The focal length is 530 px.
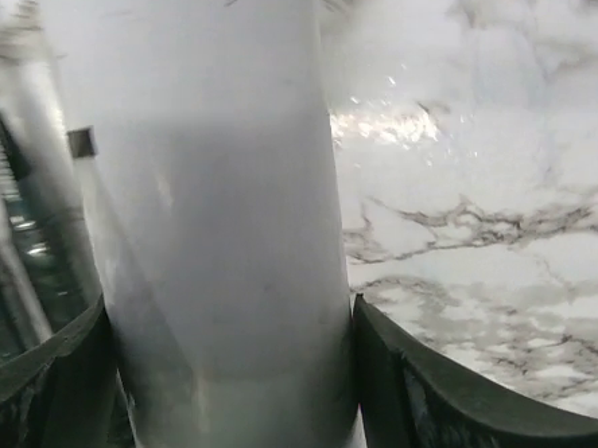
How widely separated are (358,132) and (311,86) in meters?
0.111

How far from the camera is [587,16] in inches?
7.99

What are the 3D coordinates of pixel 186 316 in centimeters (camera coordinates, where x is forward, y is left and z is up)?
(10.9, 2.4, -2.0)

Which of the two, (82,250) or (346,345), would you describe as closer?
(346,345)

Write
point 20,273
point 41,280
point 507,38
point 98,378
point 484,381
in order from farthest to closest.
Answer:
point 20,273
point 41,280
point 507,38
point 98,378
point 484,381

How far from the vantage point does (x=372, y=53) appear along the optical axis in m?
0.208

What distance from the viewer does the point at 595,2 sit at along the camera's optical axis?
0.200 m

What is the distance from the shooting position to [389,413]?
10.2cm

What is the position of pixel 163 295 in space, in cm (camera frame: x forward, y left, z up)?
(10.9, 2.9, -1.5)

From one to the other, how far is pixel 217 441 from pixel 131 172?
6.2 cm

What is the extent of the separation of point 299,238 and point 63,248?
0.508ft

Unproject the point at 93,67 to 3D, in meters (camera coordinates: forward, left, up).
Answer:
(0.102, 0.040, 0.031)

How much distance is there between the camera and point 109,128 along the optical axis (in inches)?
4.06

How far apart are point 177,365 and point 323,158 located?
5.6cm

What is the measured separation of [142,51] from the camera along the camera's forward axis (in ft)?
0.323

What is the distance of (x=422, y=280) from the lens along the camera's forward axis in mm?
262

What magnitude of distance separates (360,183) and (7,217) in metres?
0.152

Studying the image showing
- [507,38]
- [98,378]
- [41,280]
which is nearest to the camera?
[98,378]

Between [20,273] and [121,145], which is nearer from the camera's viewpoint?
[121,145]

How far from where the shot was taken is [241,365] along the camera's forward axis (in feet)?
0.367

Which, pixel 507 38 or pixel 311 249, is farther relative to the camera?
pixel 507 38

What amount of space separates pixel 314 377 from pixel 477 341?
0.188m

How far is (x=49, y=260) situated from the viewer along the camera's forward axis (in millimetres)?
225
